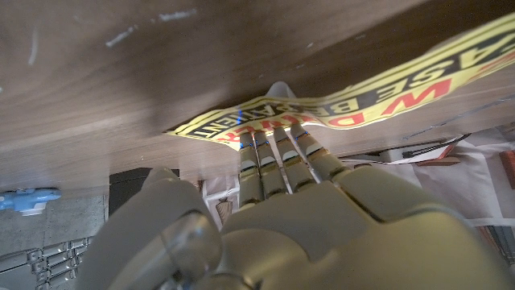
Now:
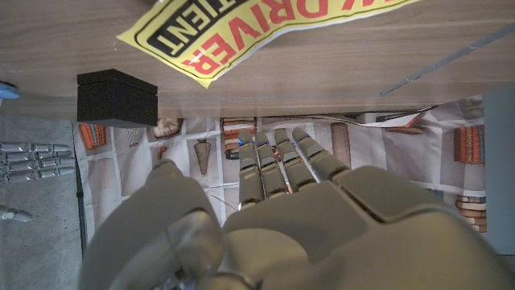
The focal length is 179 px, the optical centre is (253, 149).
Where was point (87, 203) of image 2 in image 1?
hidden
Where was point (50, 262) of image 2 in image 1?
out of view
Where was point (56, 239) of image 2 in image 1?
out of view
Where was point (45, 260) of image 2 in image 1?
out of view
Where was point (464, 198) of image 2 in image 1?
out of view
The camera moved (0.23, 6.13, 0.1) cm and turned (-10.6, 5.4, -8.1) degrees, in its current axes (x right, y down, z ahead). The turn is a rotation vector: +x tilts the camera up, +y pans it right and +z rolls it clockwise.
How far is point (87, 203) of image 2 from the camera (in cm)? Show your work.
Same point in image 1: hidden, so can't triangulate
Estimated depth ≈ 85.2 cm
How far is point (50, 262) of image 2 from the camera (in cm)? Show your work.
Same point in image 1: out of view, so can't triangulate
Estimated depth ≈ 80.1 cm
